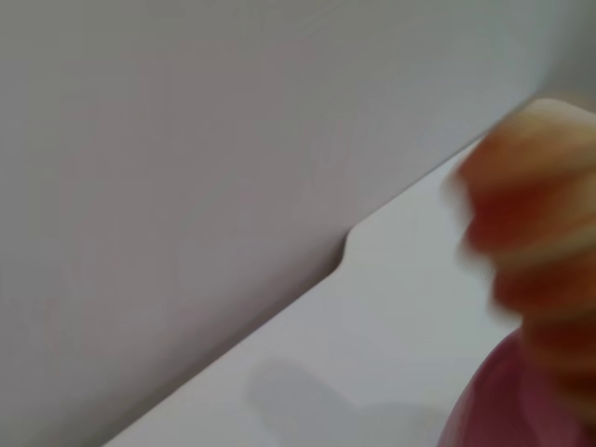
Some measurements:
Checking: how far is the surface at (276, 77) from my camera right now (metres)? 0.322
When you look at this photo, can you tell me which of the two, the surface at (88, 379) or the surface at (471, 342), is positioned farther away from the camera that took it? surface at (471, 342)
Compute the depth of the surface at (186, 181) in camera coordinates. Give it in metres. 0.309
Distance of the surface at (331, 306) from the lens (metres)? 0.418
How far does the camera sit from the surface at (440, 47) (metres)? 0.450
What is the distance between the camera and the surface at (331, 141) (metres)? 0.397
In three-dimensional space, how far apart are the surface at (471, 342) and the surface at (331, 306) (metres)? 0.101
